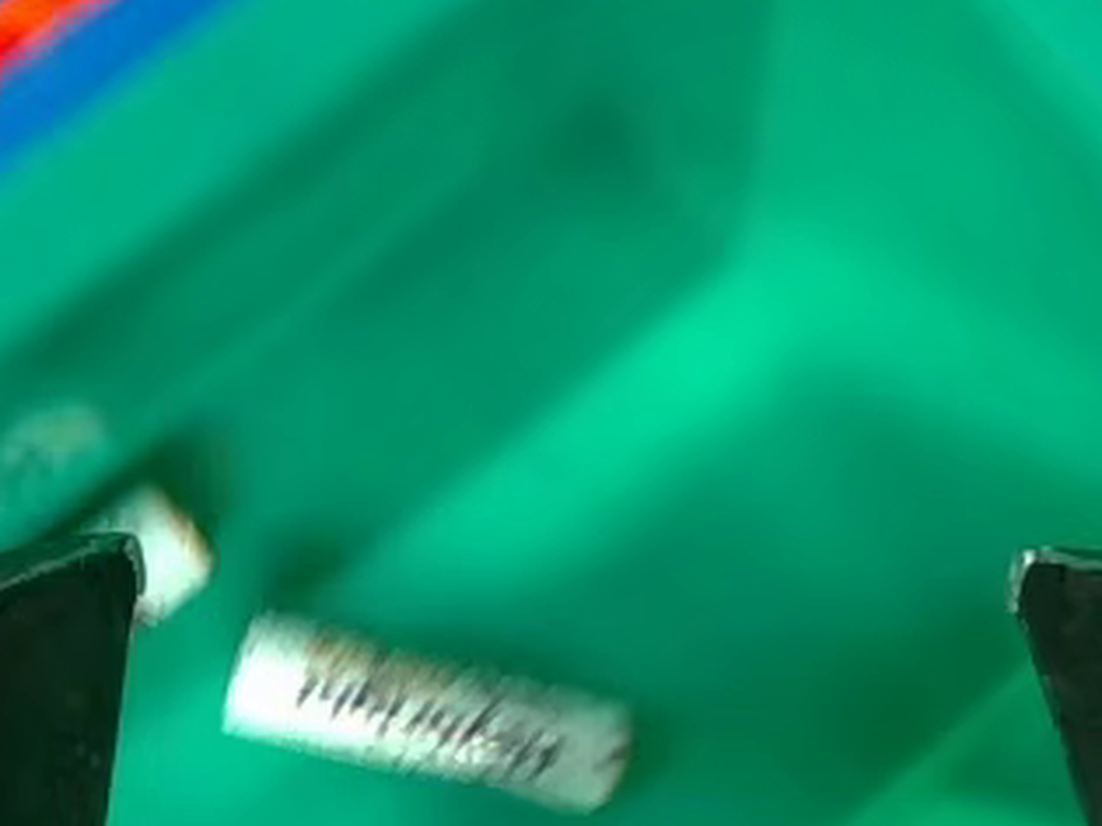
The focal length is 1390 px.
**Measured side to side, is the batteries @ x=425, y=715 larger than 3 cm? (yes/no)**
No

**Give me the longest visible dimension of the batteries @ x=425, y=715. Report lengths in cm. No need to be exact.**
5

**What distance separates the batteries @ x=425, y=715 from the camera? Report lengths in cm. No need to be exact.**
18

